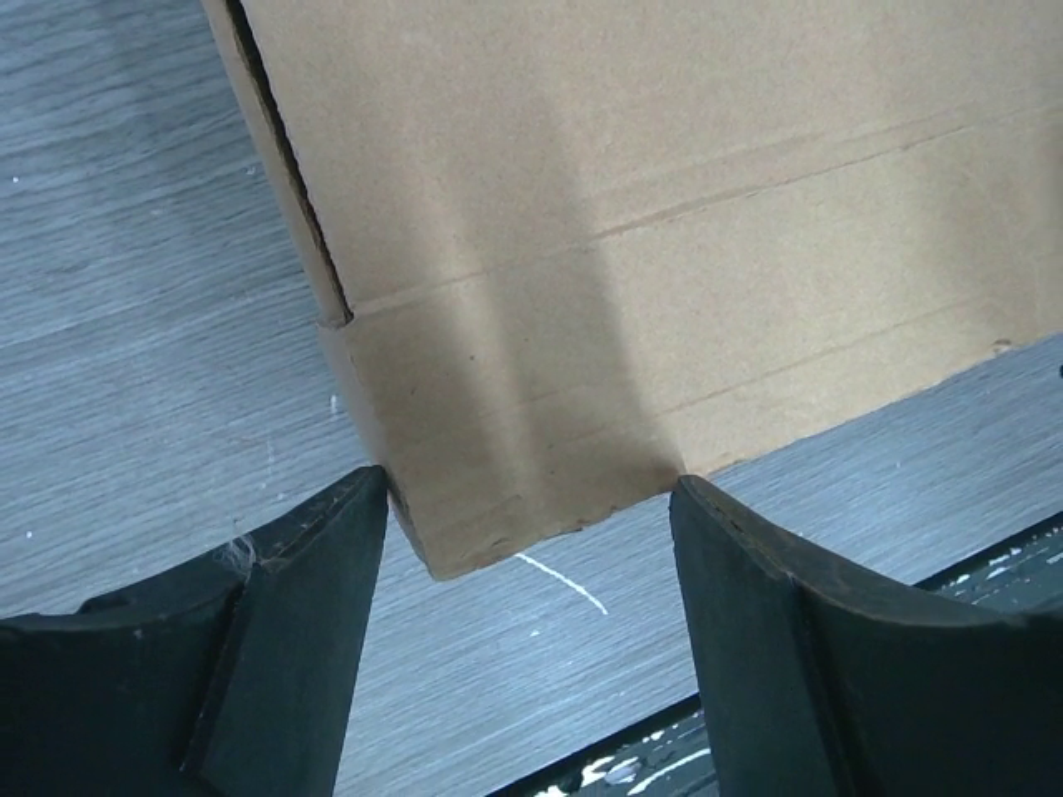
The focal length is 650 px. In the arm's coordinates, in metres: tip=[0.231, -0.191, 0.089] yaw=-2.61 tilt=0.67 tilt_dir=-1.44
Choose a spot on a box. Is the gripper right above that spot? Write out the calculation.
Box: pixel (548, 332)
Spot straight below the gripper: (522, 475)
Gap right in the picture ~ 0.004 m
Gap up in the picture ~ 0.034 m
Picture right, in the arm's axes = (cos(yaw), sin(yaw)) = (cos(-2.61), sin(-2.61)) = (-0.862, -0.507)
Picture up, in the arm's axes = (-sin(yaw), cos(yaw)) = (0.507, -0.862)
Move = gap right * picture right + gap up * picture up = 0.004 * (-0.862, -0.507) + 0.034 * (0.507, -0.862) = (0.014, -0.031) m
New position = tip + move = (0.231, -0.191) + (0.014, -0.031) = (0.245, -0.222) m
Distance to move = sqrt(0.014**2 + (-0.031)**2) = 0.034 m
Lined up (within 0.02 m)? 0.034 >= 0.02, so no
